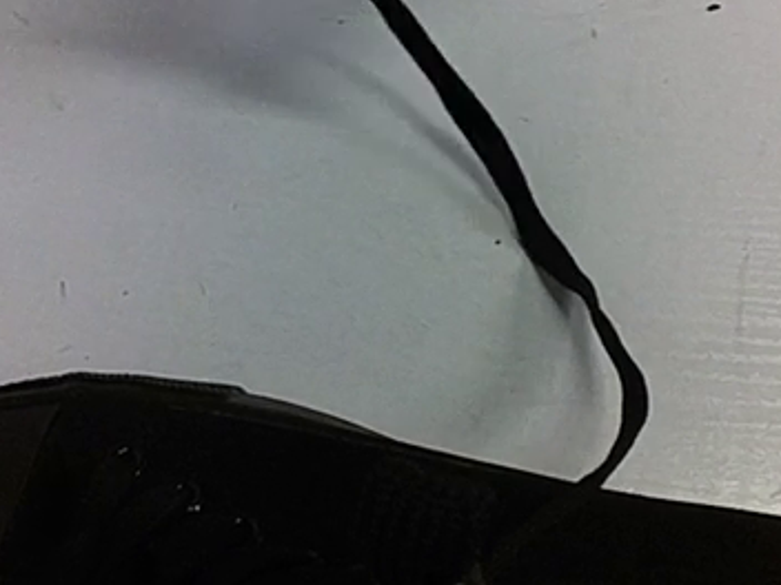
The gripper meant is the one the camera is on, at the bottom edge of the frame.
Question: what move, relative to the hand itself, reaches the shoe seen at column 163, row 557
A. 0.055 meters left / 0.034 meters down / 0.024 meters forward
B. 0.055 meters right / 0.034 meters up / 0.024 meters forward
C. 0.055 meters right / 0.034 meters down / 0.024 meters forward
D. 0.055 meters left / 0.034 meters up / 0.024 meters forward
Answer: A.

